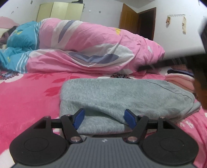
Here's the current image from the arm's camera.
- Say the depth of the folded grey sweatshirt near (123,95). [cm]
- 26.0 centimeters.
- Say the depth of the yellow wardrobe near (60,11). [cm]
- 140.7 centimeters.
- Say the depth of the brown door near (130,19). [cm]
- 200.7 centimeters.
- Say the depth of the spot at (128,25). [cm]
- 206.4 centimeters.
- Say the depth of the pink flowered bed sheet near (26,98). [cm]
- 19.7 centimeters.
